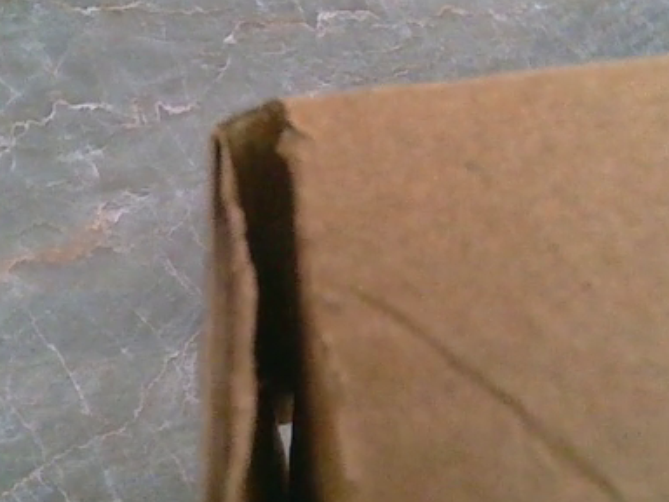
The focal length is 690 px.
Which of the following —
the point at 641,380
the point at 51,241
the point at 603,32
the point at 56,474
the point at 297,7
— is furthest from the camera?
the point at 603,32

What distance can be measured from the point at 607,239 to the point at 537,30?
0.375 meters

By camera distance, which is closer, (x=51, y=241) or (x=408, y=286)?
(x=408, y=286)

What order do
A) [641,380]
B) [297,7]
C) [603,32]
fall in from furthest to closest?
[603,32], [297,7], [641,380]

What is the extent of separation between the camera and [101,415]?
18.4 centimetres

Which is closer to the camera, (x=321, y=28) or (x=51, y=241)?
(x=51, y=241)

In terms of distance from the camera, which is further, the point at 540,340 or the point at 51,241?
the point at 51,241

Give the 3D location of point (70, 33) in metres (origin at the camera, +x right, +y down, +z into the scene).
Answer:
(-0.087, -0.071, 0.221)

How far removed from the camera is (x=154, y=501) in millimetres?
183

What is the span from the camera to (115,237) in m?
0.205

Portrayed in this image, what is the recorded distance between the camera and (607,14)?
0.454m

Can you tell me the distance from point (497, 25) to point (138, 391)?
0.921ft

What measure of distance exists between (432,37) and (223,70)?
0.126m

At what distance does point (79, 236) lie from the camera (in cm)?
19.8

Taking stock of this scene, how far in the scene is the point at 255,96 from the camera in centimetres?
25.8

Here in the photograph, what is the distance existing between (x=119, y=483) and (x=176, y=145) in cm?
11.1

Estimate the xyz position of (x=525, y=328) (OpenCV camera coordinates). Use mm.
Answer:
(14, 6, 52)

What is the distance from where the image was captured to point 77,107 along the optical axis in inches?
8.41

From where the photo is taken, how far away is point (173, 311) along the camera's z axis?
0.207 metres

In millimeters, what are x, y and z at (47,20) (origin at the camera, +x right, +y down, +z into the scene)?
(-93, -75, 219)

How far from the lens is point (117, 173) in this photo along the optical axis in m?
0.213

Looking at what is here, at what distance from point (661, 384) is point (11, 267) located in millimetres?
175

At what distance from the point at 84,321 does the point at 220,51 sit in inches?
4.66
